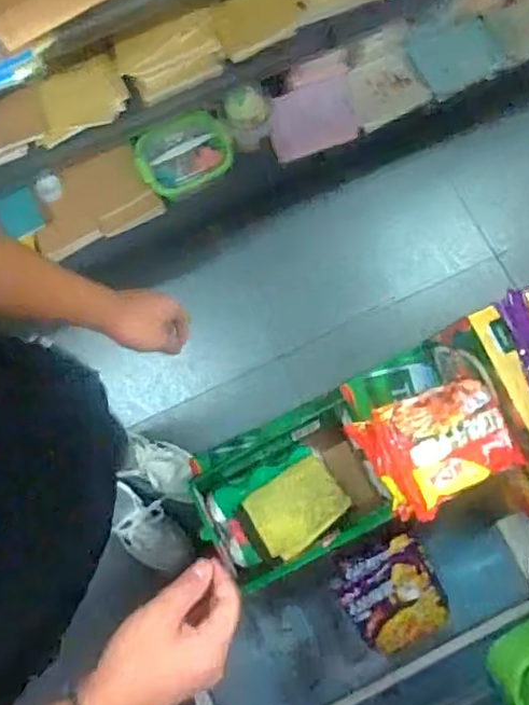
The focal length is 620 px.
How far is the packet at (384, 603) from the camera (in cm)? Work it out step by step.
Endpoints: (365, 544), (414, 648)
Physical size ≈ 18.3 cm
Apparent size = √((414 − 365)² + (648 − 544)²) = 115 px
Depth = focal length × physical size ÷ apparent size = 620 × 18.3 ÷ 115 = 98.7 cm
